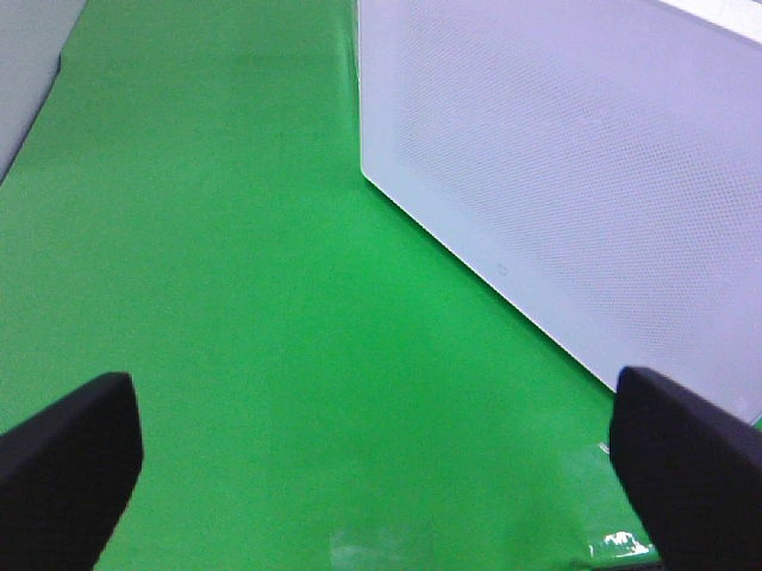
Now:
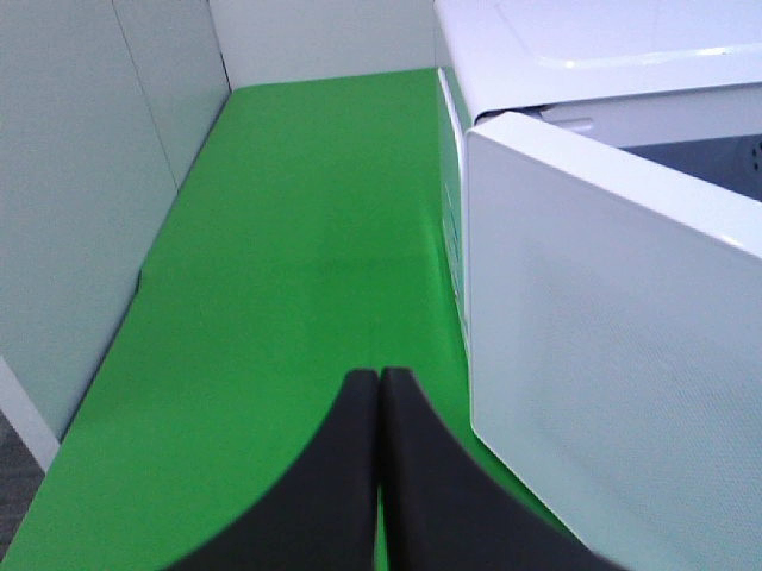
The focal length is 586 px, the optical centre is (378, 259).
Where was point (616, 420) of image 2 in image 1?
[455, 119]
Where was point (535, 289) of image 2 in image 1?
[405, 18]
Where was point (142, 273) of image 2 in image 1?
[62, 56]
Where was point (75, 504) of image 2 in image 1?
[19, 224]
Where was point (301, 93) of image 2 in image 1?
out of view
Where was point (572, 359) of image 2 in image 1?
[428, 76]
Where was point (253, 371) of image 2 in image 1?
[174, 136]
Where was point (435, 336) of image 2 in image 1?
[338, 115]
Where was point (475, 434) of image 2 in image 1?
[364, 176]
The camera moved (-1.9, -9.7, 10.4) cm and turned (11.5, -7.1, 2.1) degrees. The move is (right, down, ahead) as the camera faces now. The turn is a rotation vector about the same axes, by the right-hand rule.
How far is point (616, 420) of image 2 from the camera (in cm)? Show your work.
In image 1: (455, 119)
Lens distortion: small
With the camera's turn undone = (455, 119) rotated by (-11.5, 7.1, -2.1) degrees = (524, 233)
Disparity in y = 233 - 420 = -187 px
Pixels from centre = 233 - 259 = -26 px
Depth = (focal length · move down - pixels from centre · move ahead) / disparity = (586 · (-9.7) - (-26) · 10.4) / (-187) = (-5684.2 - (-270.4)) / (-187) = -5413.8 / (-187) = 29.0 cm
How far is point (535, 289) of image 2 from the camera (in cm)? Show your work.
In image 1: (405, 18)
Lens distortion: small
With the camera's turn undone = (405, 18) rotated by (-11.5, 7.1, -2.1) degrees = (469, 143)
Disparity in y = 143 - 289 = -146 px
Pixels from centre = 143 - 259 = -116 px
Depth = (focal length · move down - pixels from centre · move ahead) / disparity = (586 · (-9.7) - (-116) · 10.4) / (-146) = (-5684.2 - (-1206.4)) / (-146) = -4477.8 / (-146) = 30.7 cm
